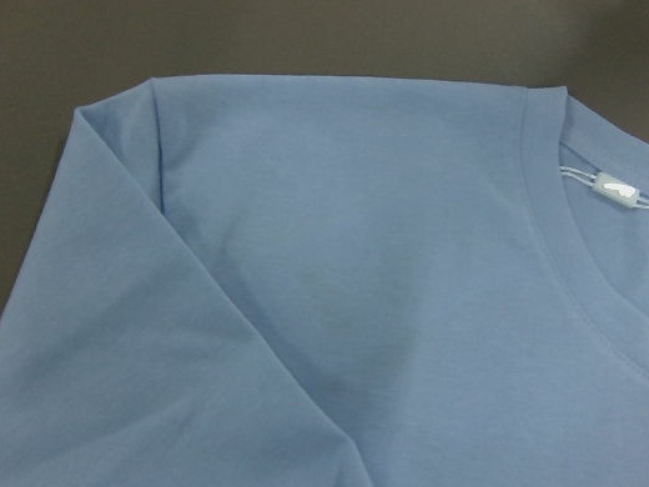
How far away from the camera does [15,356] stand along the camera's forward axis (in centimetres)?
18.9

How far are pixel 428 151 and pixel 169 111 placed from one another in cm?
10.1

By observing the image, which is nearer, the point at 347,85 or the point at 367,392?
the point at 367,392

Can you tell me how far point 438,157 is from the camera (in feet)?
0.75

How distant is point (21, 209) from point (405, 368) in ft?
0.47

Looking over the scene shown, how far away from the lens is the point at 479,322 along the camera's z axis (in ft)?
0.69

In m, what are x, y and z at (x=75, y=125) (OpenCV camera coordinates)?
(-0.091, -0.043, 0.215)

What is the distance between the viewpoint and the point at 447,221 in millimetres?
221

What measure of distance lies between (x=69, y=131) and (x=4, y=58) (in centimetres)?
4.0

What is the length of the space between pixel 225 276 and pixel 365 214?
0.06m

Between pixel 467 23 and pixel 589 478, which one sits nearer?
pixel 589 478

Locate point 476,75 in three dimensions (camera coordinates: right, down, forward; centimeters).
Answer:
(6.4, -7.1, 24.3)

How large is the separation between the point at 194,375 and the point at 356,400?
0.05 meters

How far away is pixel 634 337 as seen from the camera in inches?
8.49

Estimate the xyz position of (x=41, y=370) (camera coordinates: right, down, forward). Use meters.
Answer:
(-0.089, 0.040, 0.189)

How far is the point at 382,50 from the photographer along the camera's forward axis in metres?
0.24

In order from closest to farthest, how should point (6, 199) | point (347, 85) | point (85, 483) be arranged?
1. point (85, 483)
2. point (6, 199)
3. point (347, 85)

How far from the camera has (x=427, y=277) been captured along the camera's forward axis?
0.21m

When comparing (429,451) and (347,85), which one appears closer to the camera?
(429,451)

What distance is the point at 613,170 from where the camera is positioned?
0.24 meters

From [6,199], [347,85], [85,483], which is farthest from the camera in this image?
[347,85]

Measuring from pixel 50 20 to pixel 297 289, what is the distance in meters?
0.14

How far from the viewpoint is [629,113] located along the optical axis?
0.25 m
